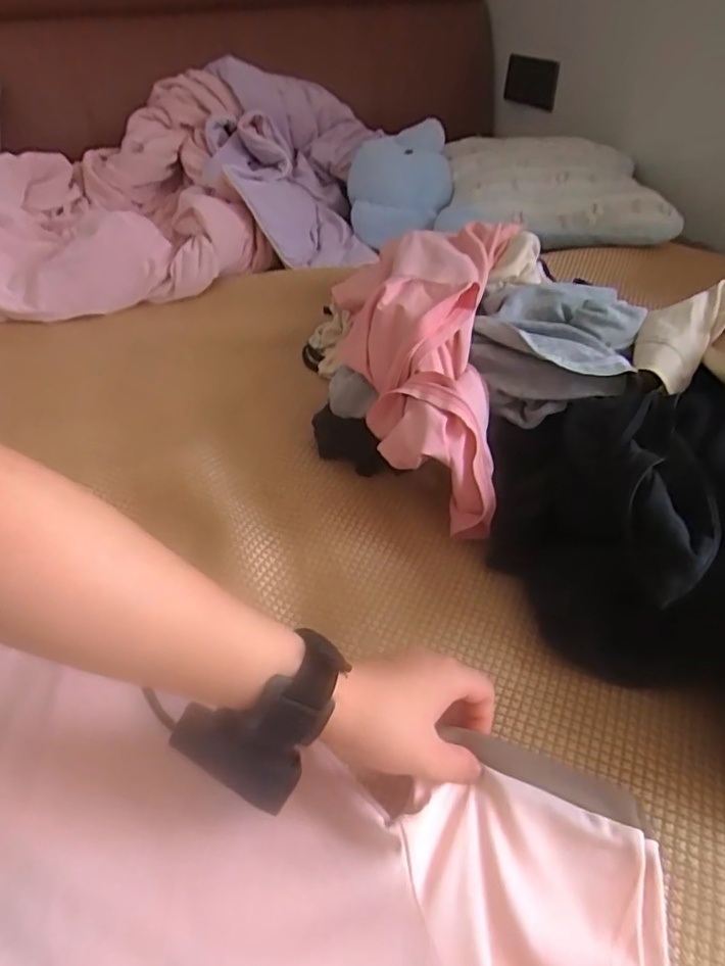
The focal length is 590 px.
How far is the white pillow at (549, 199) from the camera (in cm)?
93.2
